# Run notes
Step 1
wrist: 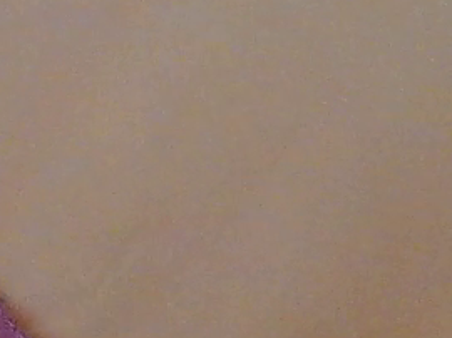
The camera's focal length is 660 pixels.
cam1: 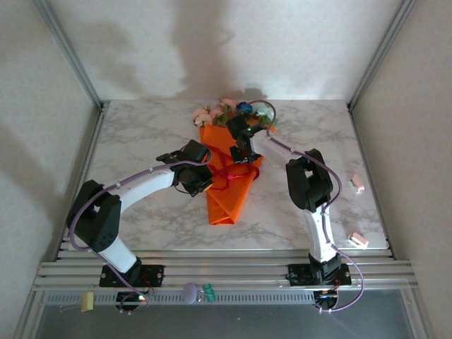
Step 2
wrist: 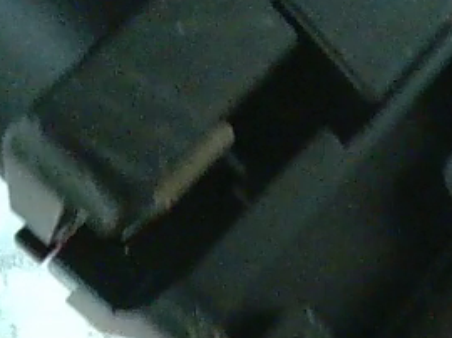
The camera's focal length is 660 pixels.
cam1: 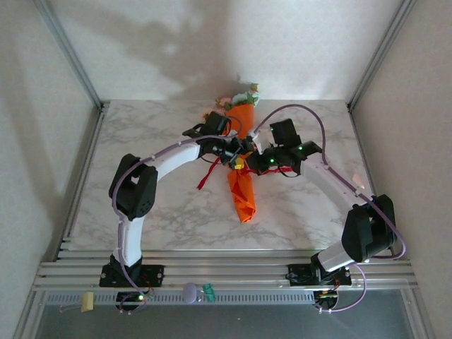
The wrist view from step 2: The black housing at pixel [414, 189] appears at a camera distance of 6.2 centimeters.
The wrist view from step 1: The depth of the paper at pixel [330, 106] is 9.8 centimeters.
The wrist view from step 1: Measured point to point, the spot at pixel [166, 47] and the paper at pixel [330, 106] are 2.5 centimeters apart.
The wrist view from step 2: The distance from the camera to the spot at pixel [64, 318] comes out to 31.0 centimeters.
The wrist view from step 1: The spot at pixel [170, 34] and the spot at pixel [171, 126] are 1.3 centimeters apart.
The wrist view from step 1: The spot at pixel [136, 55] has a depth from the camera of 9.9 centimeters.
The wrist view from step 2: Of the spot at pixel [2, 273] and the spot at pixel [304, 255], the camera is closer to the spot at pixel [304, 255].
